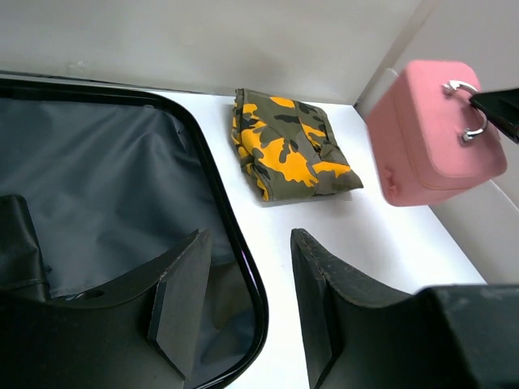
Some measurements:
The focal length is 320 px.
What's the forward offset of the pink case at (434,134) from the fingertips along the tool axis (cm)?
25.1

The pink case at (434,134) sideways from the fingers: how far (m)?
right 0.238

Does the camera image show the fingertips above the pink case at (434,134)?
no

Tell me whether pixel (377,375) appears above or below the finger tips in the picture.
below

